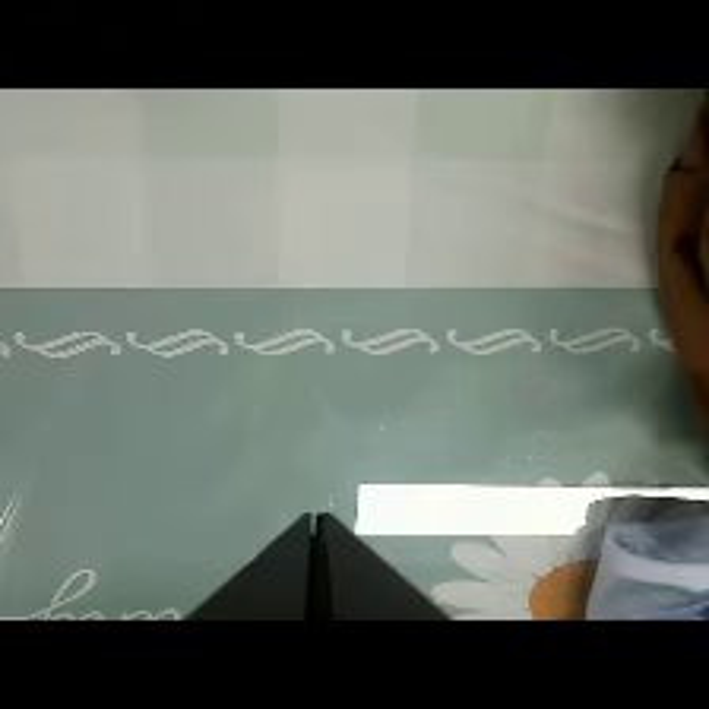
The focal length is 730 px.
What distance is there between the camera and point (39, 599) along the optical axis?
304 millimetres

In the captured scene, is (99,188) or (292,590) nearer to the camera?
(292,590)

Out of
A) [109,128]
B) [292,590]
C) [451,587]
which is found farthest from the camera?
[451,587]

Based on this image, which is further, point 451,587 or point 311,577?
point 451,587

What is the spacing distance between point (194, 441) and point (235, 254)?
7.5cm

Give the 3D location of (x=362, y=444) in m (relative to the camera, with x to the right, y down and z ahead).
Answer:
(0.021, 0.020, 0.282)

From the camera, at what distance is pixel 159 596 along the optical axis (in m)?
0.307

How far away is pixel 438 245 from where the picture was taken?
0.248 m

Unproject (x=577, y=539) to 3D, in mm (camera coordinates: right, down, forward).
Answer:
(114, 62, 307)

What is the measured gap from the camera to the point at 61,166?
0.745 feet

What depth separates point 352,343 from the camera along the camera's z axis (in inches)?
10.33

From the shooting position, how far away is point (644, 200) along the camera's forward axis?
0.246 metres

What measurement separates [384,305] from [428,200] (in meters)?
0.039

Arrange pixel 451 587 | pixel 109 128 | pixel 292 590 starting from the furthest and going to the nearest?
pixel 451 587
pixel 109 128
pixel 292 590

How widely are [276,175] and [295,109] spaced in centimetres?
2.1

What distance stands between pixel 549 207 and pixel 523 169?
0.053ft

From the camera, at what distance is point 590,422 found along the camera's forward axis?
28.4 centimetres

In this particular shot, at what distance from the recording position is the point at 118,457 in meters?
0.277

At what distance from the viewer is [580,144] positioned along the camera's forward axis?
235 mm

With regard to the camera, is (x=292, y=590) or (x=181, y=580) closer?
(x=292, y=590)

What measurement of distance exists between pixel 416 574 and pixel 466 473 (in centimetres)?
5.3

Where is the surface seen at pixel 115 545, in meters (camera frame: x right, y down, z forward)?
(-0.078, 0.062, 0.295)

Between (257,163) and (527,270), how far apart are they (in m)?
0.100
